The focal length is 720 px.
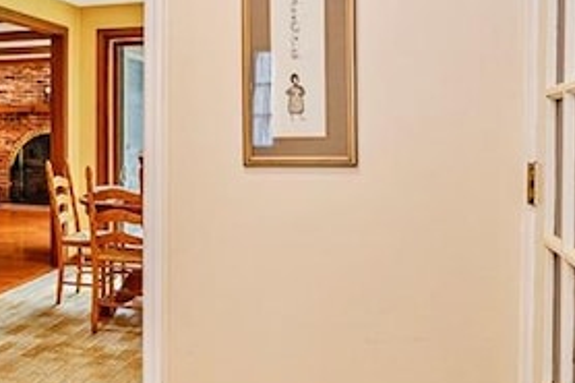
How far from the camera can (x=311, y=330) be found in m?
2.18

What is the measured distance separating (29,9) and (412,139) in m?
4.46

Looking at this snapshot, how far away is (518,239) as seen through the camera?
6.74ft

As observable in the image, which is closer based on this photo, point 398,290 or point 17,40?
point 398,290

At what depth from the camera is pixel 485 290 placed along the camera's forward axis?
82.1 inches

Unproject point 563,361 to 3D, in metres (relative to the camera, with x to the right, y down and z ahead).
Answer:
(0.59, 0.37, 1.76)

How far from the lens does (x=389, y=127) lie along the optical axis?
2.10m

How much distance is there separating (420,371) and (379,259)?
325 millimetres

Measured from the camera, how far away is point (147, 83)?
7.29 feet

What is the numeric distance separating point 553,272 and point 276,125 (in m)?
0.81

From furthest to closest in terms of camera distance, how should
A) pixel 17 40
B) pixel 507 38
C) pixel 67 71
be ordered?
1. pixel 17 40
2. pixel 67 71
3. pixel 507 38

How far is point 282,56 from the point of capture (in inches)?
83.9

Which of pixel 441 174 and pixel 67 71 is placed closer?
pixel 441 174

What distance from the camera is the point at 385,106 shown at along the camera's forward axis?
210 centimetres

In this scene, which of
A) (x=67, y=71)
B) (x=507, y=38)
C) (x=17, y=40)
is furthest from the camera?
(x=17, y=40)

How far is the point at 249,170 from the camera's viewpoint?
2.18m

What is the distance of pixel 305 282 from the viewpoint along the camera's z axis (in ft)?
7.13

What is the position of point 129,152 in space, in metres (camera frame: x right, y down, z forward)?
(-1.57, -0.39, 6.95)

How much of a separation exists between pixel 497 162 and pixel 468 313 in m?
0.42

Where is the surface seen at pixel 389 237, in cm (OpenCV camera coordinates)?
(28, 12, 212)

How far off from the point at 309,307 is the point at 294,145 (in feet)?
1.56

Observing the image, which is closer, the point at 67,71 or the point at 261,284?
the point at 261,284

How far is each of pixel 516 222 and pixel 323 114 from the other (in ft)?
1.90
